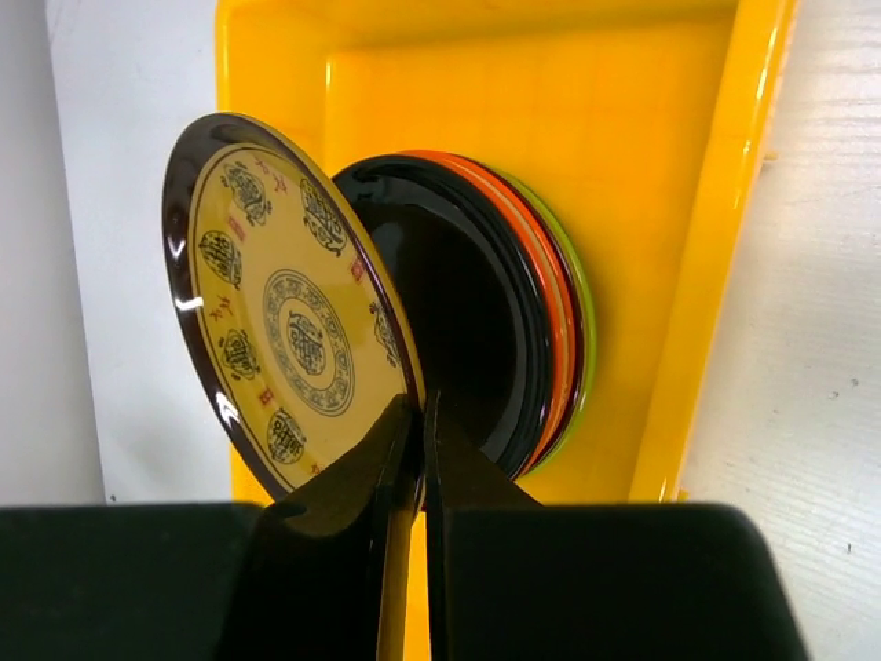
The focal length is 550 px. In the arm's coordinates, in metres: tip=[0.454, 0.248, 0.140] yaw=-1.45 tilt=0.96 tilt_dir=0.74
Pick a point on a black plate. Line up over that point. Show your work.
Black plate: at (468, 317)
Going straight down, the gripper lands at: (518, 374)
Offset right in the image ≈ -0.021 m
Offset up in the image ≈ 0.019 m
Image right, in the arm's axes = (cos(yaw), sin(yaw)) = (cos(-1.45), sin(-1.45)) = (0.121, -0.993)
Image up, in the arm's axes = (-sin(yaw), cos(yaw)) = (0.993, 0.121)
Move = offset right × image right + offset up × image up = -0.021 × (0.121, -0.993) + 0.019 × (0.993, 0.121) = (0.016, 0.023) m
Goal = tip + move = (0.454, 0.248) + (0.016, 0.023) = (0.470, 0.271) m
Length of the move = √(0.016² + 0.023²) = 0.028 m
Lined up to begin with (within 0.02 m)? 0.028 ≥ 0.02, so no
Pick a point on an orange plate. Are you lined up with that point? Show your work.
Orange plate: at (556, 306)
Going straight down, the gripper lands at: (518, 374)
Offset right in the image ≈ 0.009 m
Offset up in the image ≈ 0.023 m
Image right, in the arm's axes = (cos(yaw), sin(yaw)) = (cos(-1.45), sin(-1.45)) = (0.121, -0.993)
Image up, in the arm's axes = (-sin(yaw), cos(yaw)) = (0.993, 0.121)
Move = offset right × image right + offset up × image up = 0.009 × (0.121, -0.993) + 0.023 × (0.993, 0.121) = (0.024, -0.006) m
Goal = tip + move = (0.454, 0.248) + (0.024, -0.006) = (0.478, 0.242) m
Length of the move = √(0.024² + (-0.006)²) = 0.025 m
Lined up (within 0.02 m)? 0.025 ≥ 0.02, so no
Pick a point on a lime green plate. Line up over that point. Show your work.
Lime green plate: at (587, 331)
Going straight down, the gripper lands at: (518, 374)
Offset right in the image ≈ 0.013 m
Offset up in the image ≈ 0.014 m
Image right, in the arm's axes = (cos(yaw), sin(yaw)) = (cos(-1.45), sin(-1.45)) = (0.121, -0.993)
Image up, in the arm's axes = (-sin(yaw), cos(yaw)) = (0.993, 0.121)
Move = offset right × image right + offset up × image up = 0.013 × (0.121, -0.993) + 0.014 × (0.993, 0.121) = (0.015, -0.011) m
Goal = tip + move = (0.454, 0.248) + (0.015, -0.011) = (0.469, 0.237) m
Length of the move = √(0.015² + (-0.011)²) = 0.019 m
Lined up to begin with (within 0.02 m)? 0.019 < 0.02, so yes
